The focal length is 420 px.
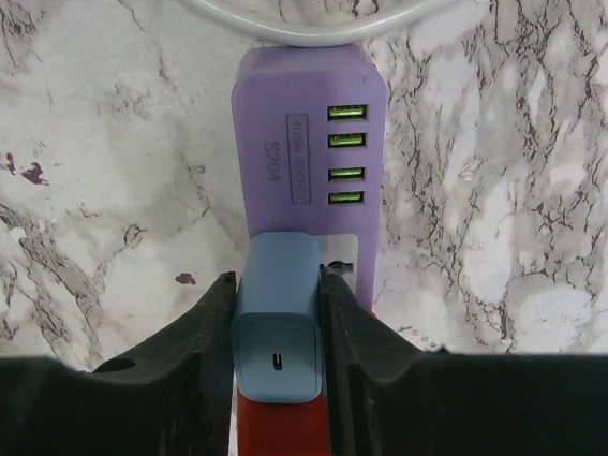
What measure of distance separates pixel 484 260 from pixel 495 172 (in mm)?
49

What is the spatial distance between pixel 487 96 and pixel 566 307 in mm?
140

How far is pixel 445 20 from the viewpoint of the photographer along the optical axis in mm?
148

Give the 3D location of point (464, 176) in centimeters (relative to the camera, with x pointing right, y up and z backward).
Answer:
(7.0, 2.2, -18.3)

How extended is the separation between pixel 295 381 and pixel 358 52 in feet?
0.36

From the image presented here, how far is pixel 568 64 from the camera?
0.16 meters

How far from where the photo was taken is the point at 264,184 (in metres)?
0.14

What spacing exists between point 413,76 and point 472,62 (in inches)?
0.88

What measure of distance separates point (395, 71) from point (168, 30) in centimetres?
8.3

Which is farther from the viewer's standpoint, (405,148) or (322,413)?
(405,148)

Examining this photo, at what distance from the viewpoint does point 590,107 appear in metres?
0.17

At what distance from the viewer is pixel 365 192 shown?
150 mm

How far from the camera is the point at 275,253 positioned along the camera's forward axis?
0.458ft

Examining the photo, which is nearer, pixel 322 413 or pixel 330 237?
pixel 322 413

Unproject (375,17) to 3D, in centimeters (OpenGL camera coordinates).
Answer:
(2.5, 7.3, -14.5)

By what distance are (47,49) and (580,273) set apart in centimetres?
26.2

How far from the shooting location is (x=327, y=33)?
14.6 centimetres

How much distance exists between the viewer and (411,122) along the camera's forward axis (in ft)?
0.55

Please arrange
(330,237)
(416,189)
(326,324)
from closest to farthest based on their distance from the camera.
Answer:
(326,324) → (330,237) → (416,189)

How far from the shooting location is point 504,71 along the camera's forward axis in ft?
0.52

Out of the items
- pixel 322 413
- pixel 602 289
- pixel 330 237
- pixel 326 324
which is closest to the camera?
pixel 326 324

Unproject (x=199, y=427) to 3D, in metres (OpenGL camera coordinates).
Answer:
(-0.018, -0.034, -0.070)

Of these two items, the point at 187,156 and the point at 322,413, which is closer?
the point at 322,413
